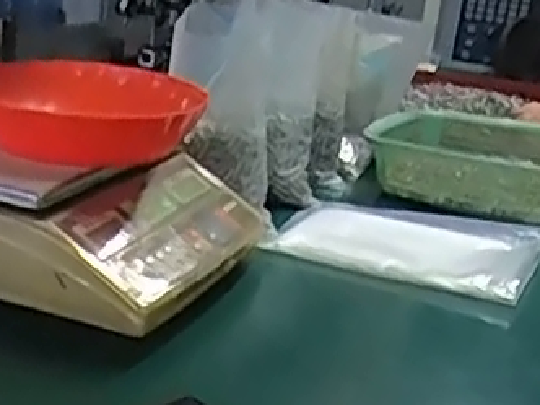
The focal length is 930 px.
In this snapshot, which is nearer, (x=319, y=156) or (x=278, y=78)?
(x=278, y=78)

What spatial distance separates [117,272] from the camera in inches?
27.23

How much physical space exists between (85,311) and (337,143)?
0.565 meters

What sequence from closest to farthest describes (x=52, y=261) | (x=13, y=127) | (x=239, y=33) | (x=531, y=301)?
(x=52, y=261), (x=13, y=127), (x=531, y=301), (x=239, y=33)

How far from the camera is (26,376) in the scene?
0.742 m

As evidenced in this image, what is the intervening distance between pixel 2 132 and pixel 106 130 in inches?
3.34

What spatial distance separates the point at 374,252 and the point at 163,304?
0.962ft

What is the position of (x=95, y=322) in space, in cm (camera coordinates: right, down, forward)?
(-12.9, 8.9, 68.2)

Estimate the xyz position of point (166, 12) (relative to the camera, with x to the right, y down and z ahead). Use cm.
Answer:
(-17.7, -32.5, 161.1)

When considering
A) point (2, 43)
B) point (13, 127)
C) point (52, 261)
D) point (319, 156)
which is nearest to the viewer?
point (52, 261)

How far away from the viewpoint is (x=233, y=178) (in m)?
0.954

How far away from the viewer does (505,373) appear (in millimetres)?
748

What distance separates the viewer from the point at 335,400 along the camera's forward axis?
2.696ft

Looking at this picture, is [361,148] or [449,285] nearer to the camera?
[449,285]

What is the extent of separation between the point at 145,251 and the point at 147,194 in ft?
0.289

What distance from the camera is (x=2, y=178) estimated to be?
2.335ft

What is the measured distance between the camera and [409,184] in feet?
3.688

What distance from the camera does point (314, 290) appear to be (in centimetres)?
89.5

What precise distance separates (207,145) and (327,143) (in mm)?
261

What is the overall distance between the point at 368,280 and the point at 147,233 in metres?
0.240

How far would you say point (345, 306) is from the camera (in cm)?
87.4

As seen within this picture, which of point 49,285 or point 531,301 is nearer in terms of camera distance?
point 49,285

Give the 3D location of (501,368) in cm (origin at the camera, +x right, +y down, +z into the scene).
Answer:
(18.5, 13.3, 75.1)
